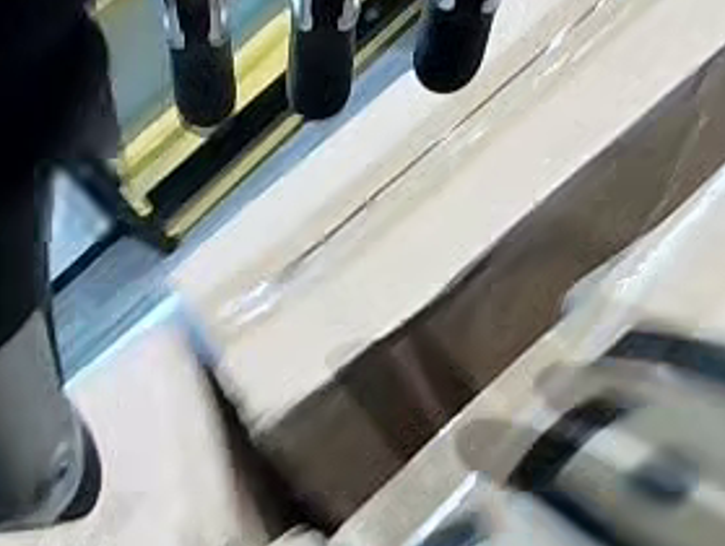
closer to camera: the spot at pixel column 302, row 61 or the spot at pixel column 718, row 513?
Going with the spot at pixel column 718, row 513.
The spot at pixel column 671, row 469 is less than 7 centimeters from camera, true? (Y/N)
N
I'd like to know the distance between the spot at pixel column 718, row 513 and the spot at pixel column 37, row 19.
Looks like 11.3 centimeters.
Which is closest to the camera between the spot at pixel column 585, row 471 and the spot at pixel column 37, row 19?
The spot at pixel column 37, row 19 is in front.
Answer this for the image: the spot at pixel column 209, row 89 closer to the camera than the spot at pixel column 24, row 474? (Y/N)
N
